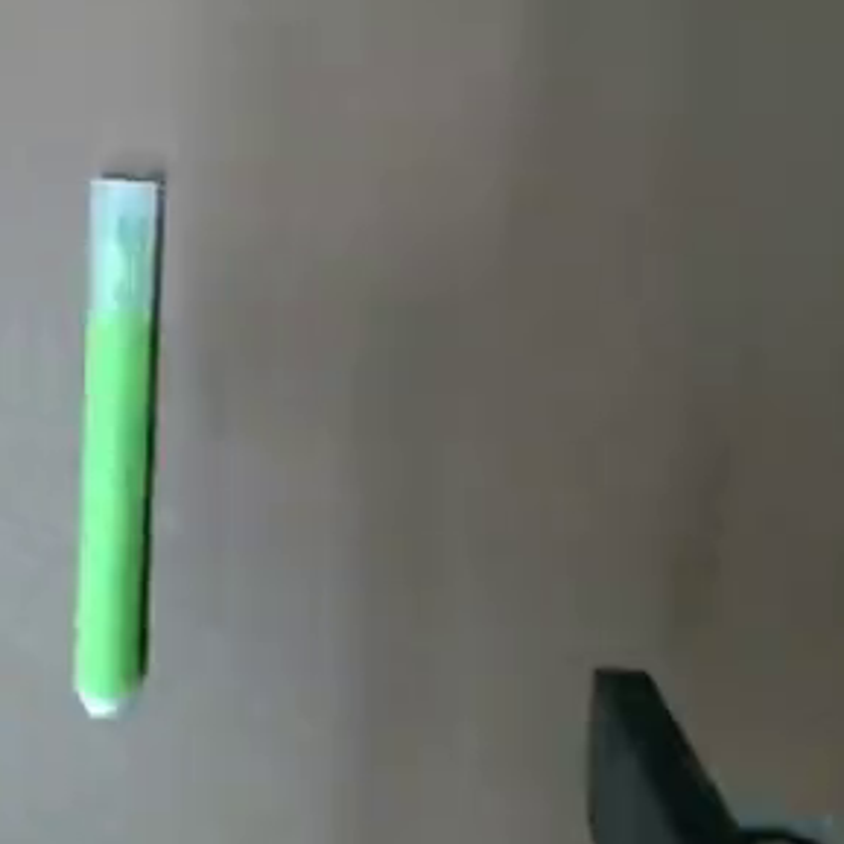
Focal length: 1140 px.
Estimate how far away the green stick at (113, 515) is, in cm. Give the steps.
Real size ≈ 13.3 cm
Edges: (106, 717), (127, 180)
Size in the image = √((127 − 106)² + (717 − 180)²) = 537 px
Depth = focal length × real size ÷ size in the image = 1140 × 13.3 ÷ 537 = 28.2 cm
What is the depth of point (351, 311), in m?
0.27
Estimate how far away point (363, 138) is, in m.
0.26
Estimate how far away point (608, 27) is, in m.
0.25
